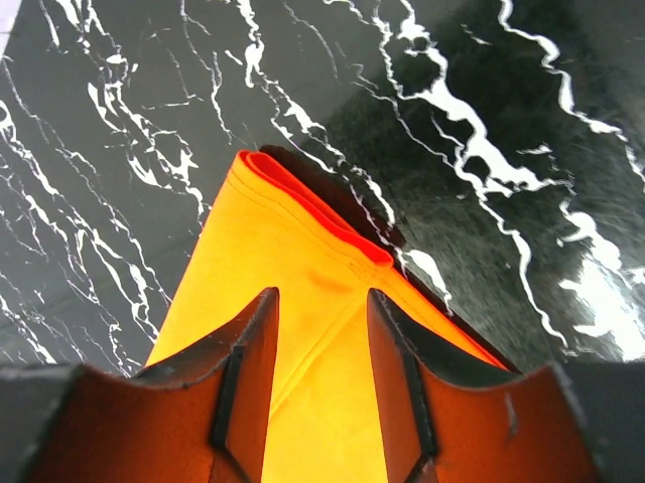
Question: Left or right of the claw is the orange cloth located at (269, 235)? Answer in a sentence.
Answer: Compared with the jaws, the orange cloth located at (269, 235) is off to the left.

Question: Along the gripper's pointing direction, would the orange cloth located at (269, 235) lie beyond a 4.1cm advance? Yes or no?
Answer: yes

